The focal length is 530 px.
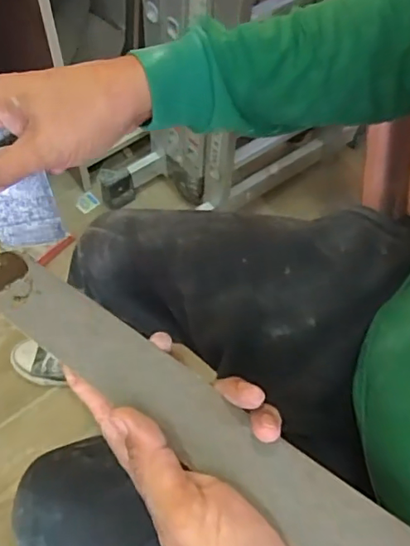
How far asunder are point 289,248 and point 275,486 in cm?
27.8

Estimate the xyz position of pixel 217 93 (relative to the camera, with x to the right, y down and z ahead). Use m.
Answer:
(0.008, -0.130, 0.369)

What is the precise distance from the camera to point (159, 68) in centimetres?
34.2

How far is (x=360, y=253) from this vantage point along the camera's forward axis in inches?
21.60

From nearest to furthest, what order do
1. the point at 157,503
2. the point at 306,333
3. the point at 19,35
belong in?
the point at 157,503
the point at 306,333
the point at 19,35

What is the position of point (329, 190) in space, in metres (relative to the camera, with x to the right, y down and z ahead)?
(0.298, -0.209, 1.330)

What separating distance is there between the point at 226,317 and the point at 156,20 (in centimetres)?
60.4

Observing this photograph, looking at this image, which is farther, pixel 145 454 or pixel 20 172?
pixel 20 172

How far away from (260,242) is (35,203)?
254 mm

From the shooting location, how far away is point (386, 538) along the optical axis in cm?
30.7

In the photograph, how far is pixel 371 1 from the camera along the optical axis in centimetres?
37.4

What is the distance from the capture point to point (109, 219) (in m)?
0.578

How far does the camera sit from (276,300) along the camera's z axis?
537mm

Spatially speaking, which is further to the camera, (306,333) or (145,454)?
(306,333)

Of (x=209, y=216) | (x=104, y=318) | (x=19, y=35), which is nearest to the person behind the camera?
(x=104, y=318)

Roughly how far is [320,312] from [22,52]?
2.609 ft

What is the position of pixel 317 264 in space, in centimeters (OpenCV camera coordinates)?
(10.9, -1.2, 54.7)

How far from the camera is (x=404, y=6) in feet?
1.222

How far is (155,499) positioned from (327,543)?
0.302ft

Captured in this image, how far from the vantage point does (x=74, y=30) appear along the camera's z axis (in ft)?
3.573

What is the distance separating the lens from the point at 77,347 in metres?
0.352

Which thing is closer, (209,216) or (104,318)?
(104,318)

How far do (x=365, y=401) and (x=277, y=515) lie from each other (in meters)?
0.165
